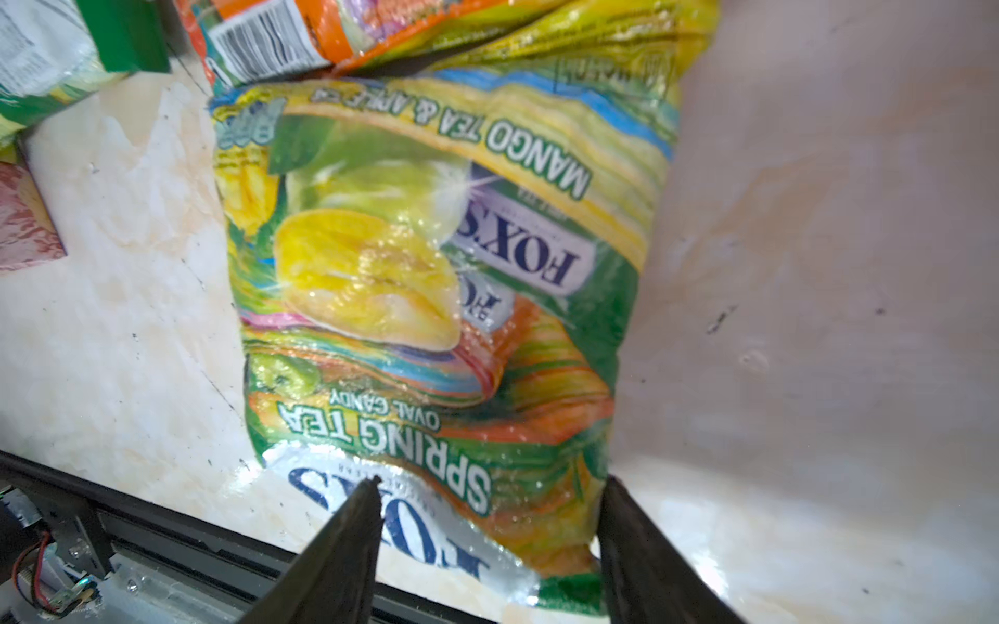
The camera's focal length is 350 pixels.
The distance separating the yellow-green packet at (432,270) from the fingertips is 6 centimeters.
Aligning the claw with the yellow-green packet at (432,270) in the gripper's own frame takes 1 centimeter left and 6 centimeters up.
